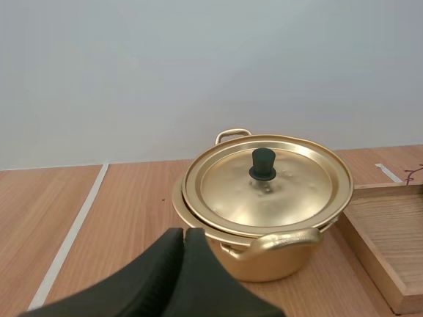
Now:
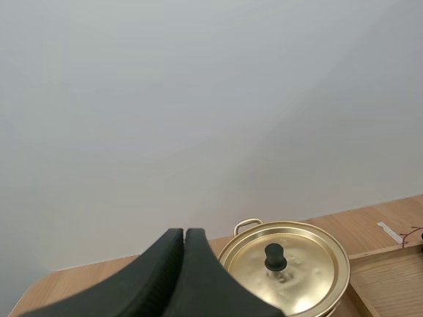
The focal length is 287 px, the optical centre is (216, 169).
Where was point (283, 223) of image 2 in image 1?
[276, 137]
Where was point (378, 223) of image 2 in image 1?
[376, 164]
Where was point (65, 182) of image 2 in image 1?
[13, 56]
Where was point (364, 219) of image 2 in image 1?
[361, 158]
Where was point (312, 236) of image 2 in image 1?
[310, 153]
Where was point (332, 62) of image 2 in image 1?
out of view
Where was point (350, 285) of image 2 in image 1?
[344, 212]
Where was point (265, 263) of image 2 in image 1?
[250, 171]
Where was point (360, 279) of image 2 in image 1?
[353, 211]
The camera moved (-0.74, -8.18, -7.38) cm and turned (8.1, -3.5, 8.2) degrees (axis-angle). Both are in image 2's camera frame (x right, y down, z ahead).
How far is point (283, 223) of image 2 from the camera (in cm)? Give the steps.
Same point in image 1: (276, 137)
Lens distortion: small
With the camera's turn undone = (276, 137) rotated by (-8.1, 3.5, -8.2) degrees = (292, 168)
Parallax in y = 168 - 223 = -55 px
Pixels from centre = 168 - 169 = -1 px
Depth = (focal length * move down - pixels from centre * move ahead) / parallax = (287 * (-8.18) - (-1) * (-7.38)) / (-55) = (-2347.66 - 7.38) / (-55) = -2355.04 / (-55) = 42.8 cm
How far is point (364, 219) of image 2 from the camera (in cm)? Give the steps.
Same point in image 1: (361, 158)
Lens distortion: small
With the camera's turn undone = (361, 158) rotated by (-8.1, 3.5, -8.2) degrees = (383, 176)
Parallax in y = 176 - 219 = -43 px
Pixels from centre = 176 - 169 = 7 px
Depth = (focal length * move down - pixels from centre * move ahead) / parallax = (287 * (-8.18) - 7 * (-7.38)) / (-43) = (-2347.66 - (-51.66)) / (-43) = -2296 / (-43) = 53.4 cm
